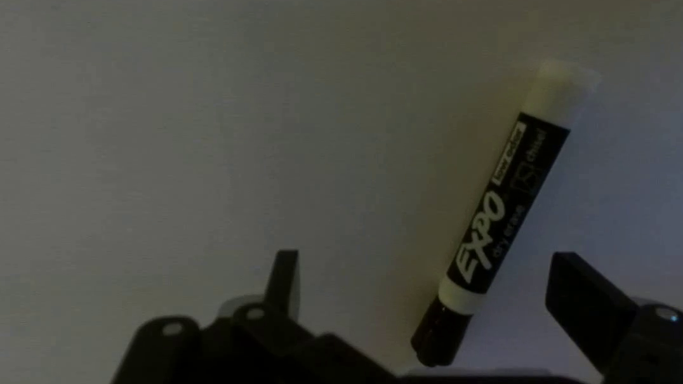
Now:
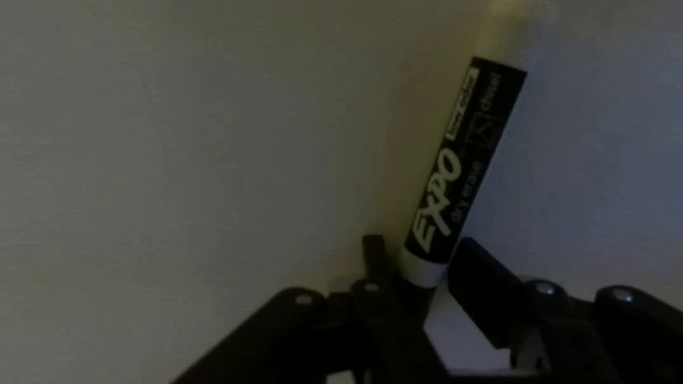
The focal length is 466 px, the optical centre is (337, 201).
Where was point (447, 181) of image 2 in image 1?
[491, 221]
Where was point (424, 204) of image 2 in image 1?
[468, 239]
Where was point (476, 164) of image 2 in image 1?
[519, 207]
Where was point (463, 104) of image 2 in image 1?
[510, 154]
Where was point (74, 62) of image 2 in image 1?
[163, 95]
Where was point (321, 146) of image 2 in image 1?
[376, 181]
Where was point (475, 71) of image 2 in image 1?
[522, 125]
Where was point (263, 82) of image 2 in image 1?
[330, 122]
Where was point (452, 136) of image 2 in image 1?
[498, 181]
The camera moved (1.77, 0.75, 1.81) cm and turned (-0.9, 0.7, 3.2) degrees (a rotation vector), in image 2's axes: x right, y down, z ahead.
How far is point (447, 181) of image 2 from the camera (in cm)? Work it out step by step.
Same point in image 1: (491, 221)
Lens distortion: small
Corrected for the turn = (491, 221) rotated by (0.9, -0.7, -3.2) degrees = (485, 205)
Parallax in x = 485 − 447 = 38 px
Pixels from centre = 485 − 337 = 148 px
Depth = (focal length × move right − pixels from centre × move ahead) / parallax = (466 × 1.77 − 148 × 1.81) / 38 = (824.82 − 267.88) / 38 = 556.94 / 38 = 14.7 cm
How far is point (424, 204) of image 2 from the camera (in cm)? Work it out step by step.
Same point in image 1: (468, 239)
Lens distortion: small
Corrected for the turn = (468, 239) rotated by (0.9, -0.7, -3.2) degrees = (463, 224)
Parallax in x = 463 − 424 = 39 px
Pixels from centre = 463 − 337 = 126 px
Depth = (focal length × move right − pixels from centre × move ahead) / parallax = (466 × 1.77 − 126 × 1.81) / 39 = (824.82 − 228.06) / 39 = 596.76 / 39 = 15.3 cm
